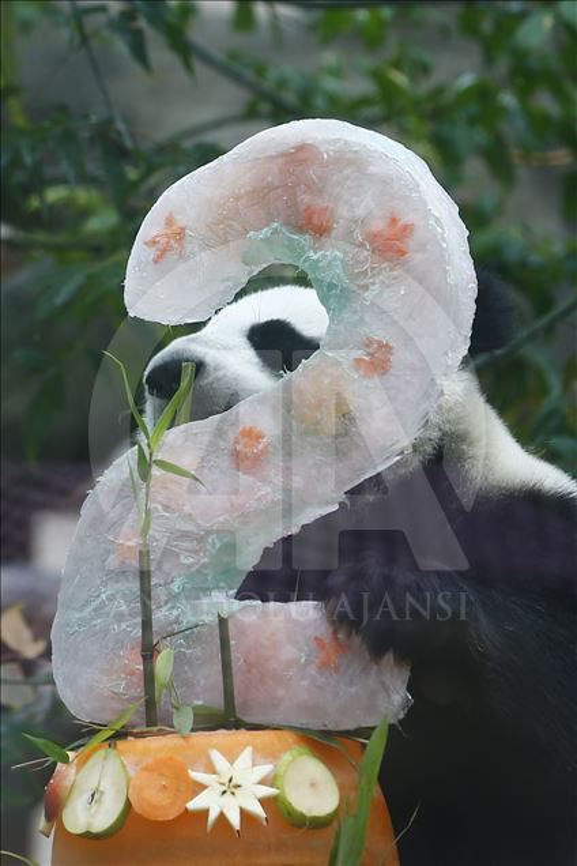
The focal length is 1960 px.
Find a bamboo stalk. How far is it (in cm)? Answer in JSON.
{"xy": [147, 635], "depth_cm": 156.7}
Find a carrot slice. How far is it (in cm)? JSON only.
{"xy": [161, 789], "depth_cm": 153.4}
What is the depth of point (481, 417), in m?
2.032
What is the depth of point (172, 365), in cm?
191.6
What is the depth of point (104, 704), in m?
1.603
